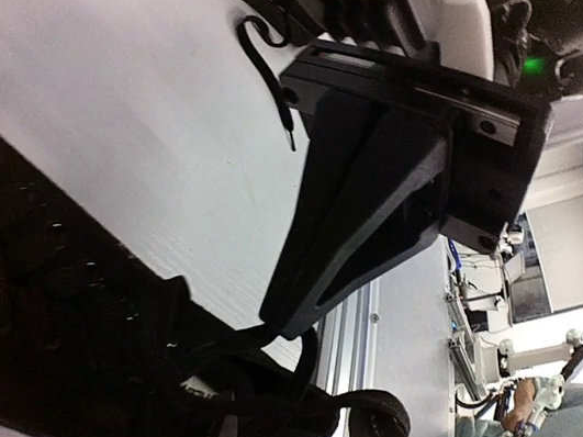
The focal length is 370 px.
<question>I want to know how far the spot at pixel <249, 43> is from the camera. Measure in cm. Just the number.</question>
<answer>31.8</answer>
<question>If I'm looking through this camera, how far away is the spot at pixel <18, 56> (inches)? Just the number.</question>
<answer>5.3</answer>
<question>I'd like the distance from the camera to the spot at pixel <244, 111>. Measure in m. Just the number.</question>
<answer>0.299</answer>
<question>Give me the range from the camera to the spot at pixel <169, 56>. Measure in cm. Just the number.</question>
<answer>23.4</answer>
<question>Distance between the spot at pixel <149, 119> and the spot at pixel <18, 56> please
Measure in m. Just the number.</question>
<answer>0.088</answer>
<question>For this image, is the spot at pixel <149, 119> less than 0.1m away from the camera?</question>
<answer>no</answer>
